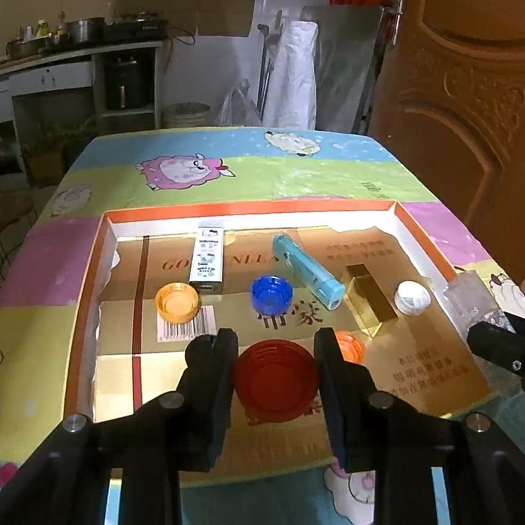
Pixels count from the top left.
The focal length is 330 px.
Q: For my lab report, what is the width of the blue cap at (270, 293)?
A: 0.030 meters
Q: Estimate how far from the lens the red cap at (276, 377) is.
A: 0.108 meters
